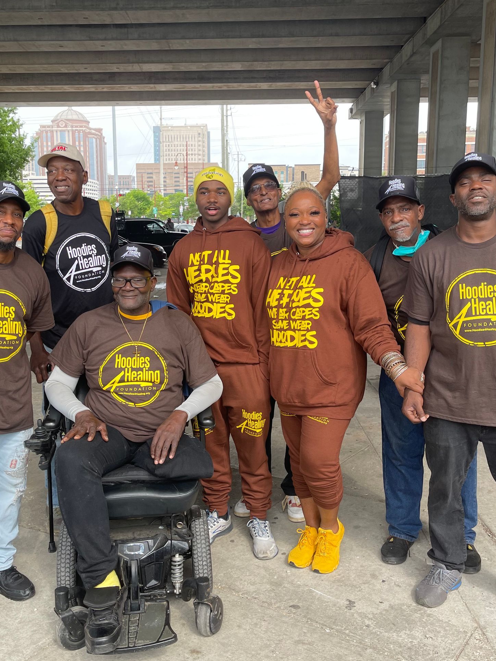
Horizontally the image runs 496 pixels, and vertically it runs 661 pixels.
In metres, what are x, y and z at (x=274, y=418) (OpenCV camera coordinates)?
(0.25, 0.83, 6.14)

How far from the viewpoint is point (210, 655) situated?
2669 millimetres

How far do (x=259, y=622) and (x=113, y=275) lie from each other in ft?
5.85

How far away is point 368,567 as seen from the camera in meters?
3.41

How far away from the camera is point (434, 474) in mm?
3126

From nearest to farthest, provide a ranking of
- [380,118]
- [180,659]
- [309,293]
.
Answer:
1. [180,659]
2. [309,293]
3. [380,118]

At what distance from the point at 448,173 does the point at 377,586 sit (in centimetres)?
1087

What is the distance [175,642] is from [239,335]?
155 centimetres

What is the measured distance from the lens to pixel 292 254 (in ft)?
11.0

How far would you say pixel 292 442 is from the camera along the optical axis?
3.48 metres

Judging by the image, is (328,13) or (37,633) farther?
(328,13)

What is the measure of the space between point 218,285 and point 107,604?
1.70 m

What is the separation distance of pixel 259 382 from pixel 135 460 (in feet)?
2.94

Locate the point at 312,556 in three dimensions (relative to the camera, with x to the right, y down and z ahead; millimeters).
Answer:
(342, 1198, 3456)

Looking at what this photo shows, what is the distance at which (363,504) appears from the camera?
418 cm

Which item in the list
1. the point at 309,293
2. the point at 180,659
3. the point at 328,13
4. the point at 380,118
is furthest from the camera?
the point at 380,118

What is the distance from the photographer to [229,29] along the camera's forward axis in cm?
1350

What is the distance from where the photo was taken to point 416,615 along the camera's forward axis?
9.78 feet

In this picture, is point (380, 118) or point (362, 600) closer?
point (362, 600)

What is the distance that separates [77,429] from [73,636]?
2.80 feet

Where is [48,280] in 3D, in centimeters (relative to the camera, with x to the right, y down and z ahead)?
(-106, -26, 337)

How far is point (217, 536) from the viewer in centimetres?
370
